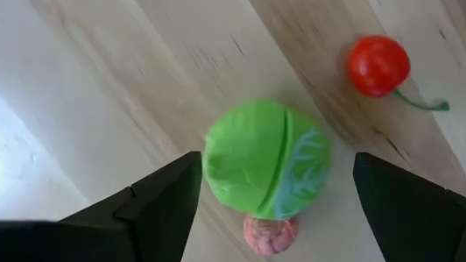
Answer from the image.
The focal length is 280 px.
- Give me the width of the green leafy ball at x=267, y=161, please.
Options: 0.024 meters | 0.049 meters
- 0.049 meters
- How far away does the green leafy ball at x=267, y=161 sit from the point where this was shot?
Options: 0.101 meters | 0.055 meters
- 0.101 meters
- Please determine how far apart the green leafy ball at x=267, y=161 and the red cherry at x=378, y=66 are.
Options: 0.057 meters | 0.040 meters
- 0.057 meters
